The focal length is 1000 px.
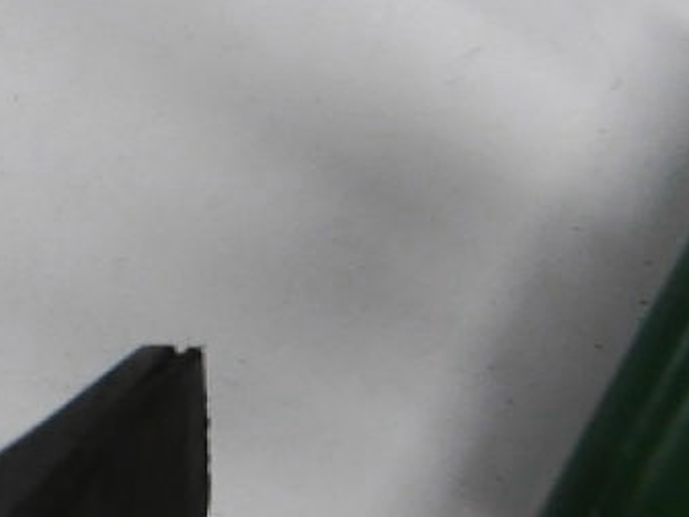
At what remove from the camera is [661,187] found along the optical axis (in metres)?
0.26

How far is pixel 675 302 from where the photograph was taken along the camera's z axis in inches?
7.84

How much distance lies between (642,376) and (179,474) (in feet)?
0.39

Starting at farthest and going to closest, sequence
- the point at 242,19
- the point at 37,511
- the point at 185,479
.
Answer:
the point at 242,19, the point at 185,479, the point at 37,511

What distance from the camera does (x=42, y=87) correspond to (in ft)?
0.84

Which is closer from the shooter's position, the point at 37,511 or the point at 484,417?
the point at 37,511

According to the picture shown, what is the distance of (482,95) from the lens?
0.838 ft

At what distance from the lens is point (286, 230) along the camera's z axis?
0.859 ft

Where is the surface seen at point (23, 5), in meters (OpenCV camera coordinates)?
(-0.077, -0.062, 0.252)

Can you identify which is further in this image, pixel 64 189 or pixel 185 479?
pixel 64 189

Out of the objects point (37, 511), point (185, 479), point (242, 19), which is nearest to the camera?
point (37, 511)

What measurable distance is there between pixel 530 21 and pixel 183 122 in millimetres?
92

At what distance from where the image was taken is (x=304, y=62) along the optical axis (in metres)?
0.26

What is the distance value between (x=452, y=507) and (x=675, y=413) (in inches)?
3.69

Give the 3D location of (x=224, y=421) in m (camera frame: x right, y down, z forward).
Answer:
(-0.030, 0.042, 0.271)

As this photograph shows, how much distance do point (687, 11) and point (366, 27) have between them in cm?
8.4

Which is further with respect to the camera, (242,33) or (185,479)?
(242,33)

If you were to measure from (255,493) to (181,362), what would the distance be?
166 mm

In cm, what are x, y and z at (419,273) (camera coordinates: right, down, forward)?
(2.0, 0.4, 26.4)

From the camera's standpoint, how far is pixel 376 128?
257 millimetres

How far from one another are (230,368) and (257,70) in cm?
7.7

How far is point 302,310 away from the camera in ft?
0.87

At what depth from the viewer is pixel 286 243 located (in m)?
0.26
